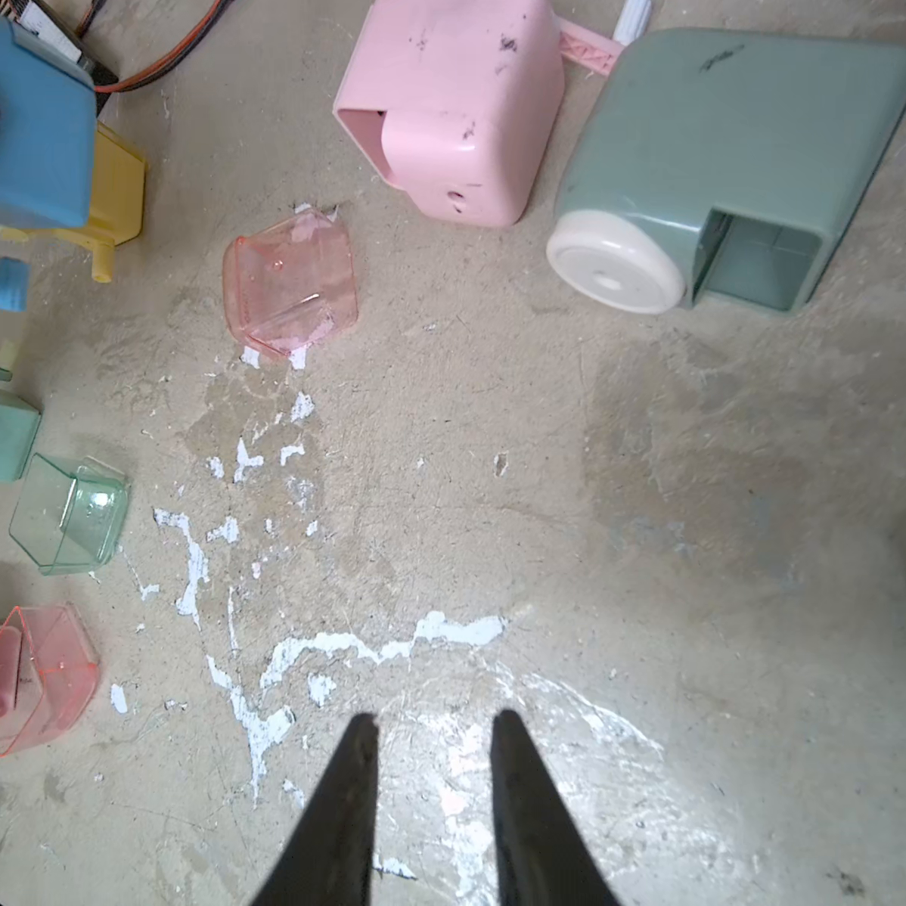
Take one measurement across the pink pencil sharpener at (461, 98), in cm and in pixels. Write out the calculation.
Actual size ≈ 8.6 cm
Edge pixels: (349, 61), (551, 128)
Size in pixels = √((551 - 349)² + (128 - 61)²) = 213 px
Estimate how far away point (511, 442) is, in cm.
21.5
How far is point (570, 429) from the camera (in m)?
0.205
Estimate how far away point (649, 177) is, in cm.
14.9
